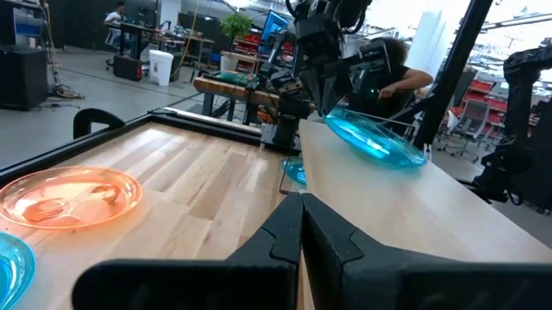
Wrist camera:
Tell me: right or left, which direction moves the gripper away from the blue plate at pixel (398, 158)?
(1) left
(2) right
(1) left
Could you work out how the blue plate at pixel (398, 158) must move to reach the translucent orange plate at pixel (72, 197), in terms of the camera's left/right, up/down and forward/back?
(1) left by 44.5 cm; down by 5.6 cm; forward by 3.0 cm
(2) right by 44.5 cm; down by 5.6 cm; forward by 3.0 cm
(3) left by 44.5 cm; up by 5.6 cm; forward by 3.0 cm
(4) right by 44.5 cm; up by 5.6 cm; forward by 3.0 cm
(1) left by 44.5 cm; down by 5.6 cm; forward by 3.0 cm
